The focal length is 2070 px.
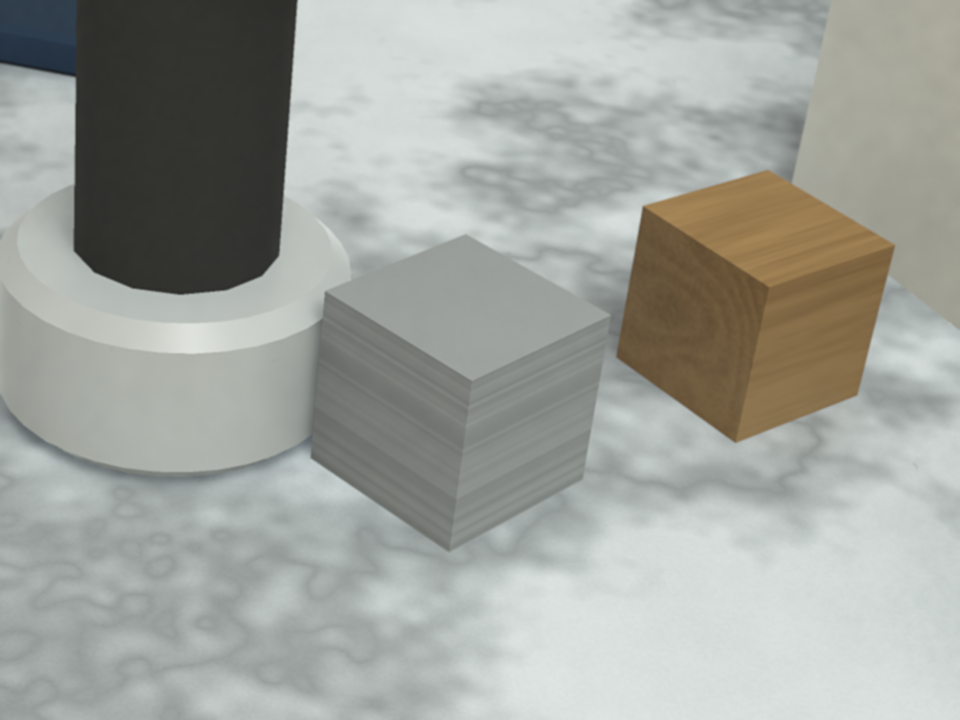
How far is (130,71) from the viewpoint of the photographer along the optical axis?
0.370 meters

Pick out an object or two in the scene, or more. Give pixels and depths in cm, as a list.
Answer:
- cube (752,302): 42.1 cm

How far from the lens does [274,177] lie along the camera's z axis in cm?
39.4

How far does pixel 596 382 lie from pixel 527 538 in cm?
3.3

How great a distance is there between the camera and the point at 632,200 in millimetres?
525

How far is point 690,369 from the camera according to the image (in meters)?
0.441

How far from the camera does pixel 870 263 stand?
0.435 m

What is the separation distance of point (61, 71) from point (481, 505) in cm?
21.6

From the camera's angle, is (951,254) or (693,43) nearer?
(951,254)

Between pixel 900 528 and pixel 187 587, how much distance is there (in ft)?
0.471

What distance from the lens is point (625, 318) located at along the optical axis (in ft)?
1.488

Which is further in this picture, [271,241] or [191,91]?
[271,241]

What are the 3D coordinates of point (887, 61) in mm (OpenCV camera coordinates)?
(97, -71, 493)

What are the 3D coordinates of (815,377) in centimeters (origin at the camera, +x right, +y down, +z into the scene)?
(7.2, 0.4, 44.3)

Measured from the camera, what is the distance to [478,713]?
0.355 metres

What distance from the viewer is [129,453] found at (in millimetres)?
395

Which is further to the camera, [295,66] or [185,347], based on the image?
[295,66]

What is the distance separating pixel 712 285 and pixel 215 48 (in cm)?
12.0
